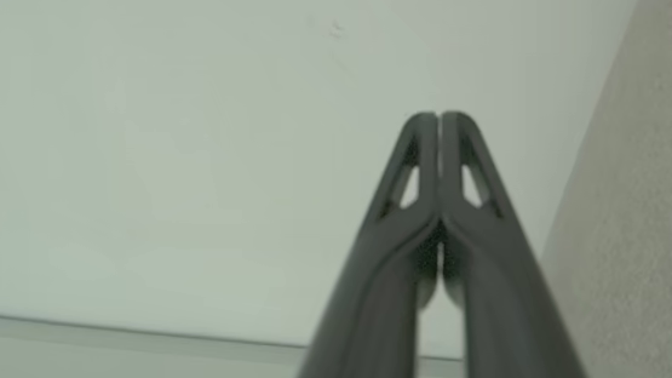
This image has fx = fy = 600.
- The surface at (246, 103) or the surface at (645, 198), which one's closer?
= surface at (645, 198)
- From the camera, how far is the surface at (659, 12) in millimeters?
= 328
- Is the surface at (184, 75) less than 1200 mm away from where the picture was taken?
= yep
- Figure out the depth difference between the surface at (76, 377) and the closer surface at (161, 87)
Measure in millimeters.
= 170
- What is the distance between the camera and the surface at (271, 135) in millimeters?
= 773
